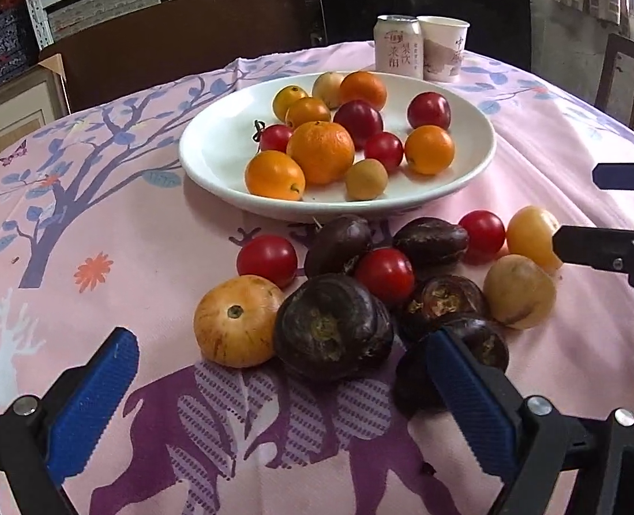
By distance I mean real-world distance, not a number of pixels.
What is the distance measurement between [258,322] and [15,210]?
325 millimetres

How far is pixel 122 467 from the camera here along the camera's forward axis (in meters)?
0.120

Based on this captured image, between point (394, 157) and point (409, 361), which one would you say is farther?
point (394, 157)

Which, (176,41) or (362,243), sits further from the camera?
(176,41)

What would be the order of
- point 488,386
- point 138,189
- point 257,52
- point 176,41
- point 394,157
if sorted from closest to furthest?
point 488,386, point 394,157, point 138,189, point 176,41, point 257,52

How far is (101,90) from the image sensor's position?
889 mm

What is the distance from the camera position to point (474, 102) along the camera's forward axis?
0.357 meters

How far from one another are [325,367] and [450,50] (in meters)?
0.436

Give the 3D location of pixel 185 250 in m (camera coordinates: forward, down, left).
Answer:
(0.216, -0.004, 0.084)

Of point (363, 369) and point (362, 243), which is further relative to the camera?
point (362, 243)

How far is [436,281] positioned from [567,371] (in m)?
0.088

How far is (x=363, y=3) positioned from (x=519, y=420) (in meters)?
1.205

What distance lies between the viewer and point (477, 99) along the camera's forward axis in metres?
0.365

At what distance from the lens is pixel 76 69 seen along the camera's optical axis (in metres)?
0.817

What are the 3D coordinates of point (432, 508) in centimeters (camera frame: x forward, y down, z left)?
(10.8, 9.8, -4.7)

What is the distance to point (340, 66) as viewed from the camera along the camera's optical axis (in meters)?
0.477

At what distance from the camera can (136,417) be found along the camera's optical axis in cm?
13.9

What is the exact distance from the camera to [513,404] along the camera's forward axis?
73 millimetres

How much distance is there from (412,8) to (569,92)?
82.6 centimetres

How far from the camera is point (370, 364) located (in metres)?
0.133

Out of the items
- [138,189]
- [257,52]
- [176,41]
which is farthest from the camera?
[257,52]

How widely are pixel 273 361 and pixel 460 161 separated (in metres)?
0.201

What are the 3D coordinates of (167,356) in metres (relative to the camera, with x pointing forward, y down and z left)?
(0.163, 0.051, 0.074)
